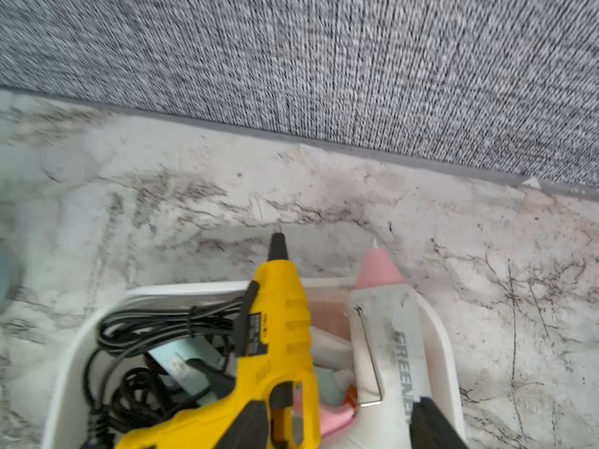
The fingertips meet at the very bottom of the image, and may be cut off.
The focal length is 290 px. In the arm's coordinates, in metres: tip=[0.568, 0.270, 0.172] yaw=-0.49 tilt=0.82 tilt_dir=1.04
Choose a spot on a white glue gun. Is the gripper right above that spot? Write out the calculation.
White glue gun: pixel (388, 360)
Spot straight below the gripper: (334, 398)
Error right in the picture ≈ 0.029 m
Error up in the picture ≈ 0.019 m
Picture right, in the arm's axes = (cos(yaw), sin(yaw)) = (cos(-0.49), sin(-0.49)) = (0.882, -0.471)
Picture up, in the arm's axes = (-sin(yaw), cos(yaw)) = (0.471, 0.882)
Move = error right × picture right + error up × picture up = 0.029 × (0.882, -0.471) + 0.019 × (0.471, 0.882) = (0.035, 0.003) m
Target = tip + move = (0.568, 0.270) + (0.035, 0.003) = (0.603, 0.273) m
Length of the move = √(0.035² + 0.003²) = 0.035 m
Lined up (within 0.02 m)? 0.035 ≥ 0.02, so no
